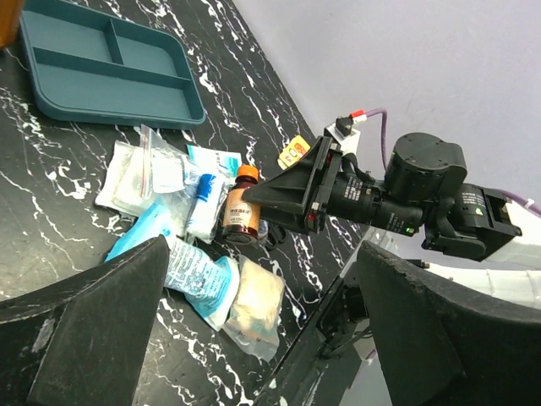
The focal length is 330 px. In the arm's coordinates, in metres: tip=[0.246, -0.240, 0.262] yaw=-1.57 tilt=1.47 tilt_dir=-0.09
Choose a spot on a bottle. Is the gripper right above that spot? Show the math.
Bottle: pixel (241, 217)
Going straight down, the gripper lands at: (79, 329)
Gap right in the picture ≈ 0.120 m
Gap up in the picture ≈ 0.135 m
Picture right, in the arm's axes = (cos(yaw), sin(yaw)) = (cos(-1.57), sin(-1.57)) = (0.001, -1.000)
Picture up, in the arm's axes = (-sin(yaw), cos(yaw)) = (1.000, 0.001)
Move = gap right × picture right + gap up × picture up = 0.120 × (0.001, -1.000) + 0.135 × (1.000, 0.001) = (0.135, -0.120) m
New position = tip + move = (0.246, -0.240) + (0.135, -0.120) = (0.381, -0.360) m
Distance to move = √(0.135² + (-0.120)²) = 0.181 m
Lined up (within 0.02 m)? 0.181 ≥ 0.02, so no
